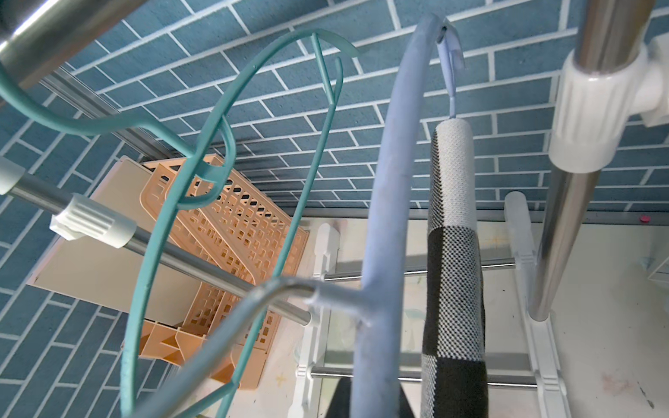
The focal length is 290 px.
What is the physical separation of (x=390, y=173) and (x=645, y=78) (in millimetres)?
113

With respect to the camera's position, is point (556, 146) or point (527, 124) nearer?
point (556, 146)

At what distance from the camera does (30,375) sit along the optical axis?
1.827ft

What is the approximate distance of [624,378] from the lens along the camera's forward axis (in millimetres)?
331

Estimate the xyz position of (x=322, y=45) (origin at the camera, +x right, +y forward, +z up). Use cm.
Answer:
(-1.2, 36.2, 18.3)

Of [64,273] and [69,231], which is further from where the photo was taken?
[64,273]

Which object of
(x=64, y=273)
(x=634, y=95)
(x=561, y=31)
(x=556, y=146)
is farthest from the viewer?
(x=64, y=273)

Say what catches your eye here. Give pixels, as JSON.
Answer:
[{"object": "pale blue hanger", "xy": [386, 203]}]

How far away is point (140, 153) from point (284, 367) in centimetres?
53.6

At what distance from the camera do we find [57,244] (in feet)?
1.731

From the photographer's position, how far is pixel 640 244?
388 mm

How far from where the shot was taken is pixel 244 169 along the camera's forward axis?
698mm

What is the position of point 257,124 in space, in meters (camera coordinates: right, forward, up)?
(-0.132, 0.539, 0.139)

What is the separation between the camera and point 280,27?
36.6cm

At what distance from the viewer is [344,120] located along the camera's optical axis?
0.465m

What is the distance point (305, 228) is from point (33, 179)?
494 mm

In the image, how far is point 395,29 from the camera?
1.053 feet

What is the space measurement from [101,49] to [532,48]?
608 mm
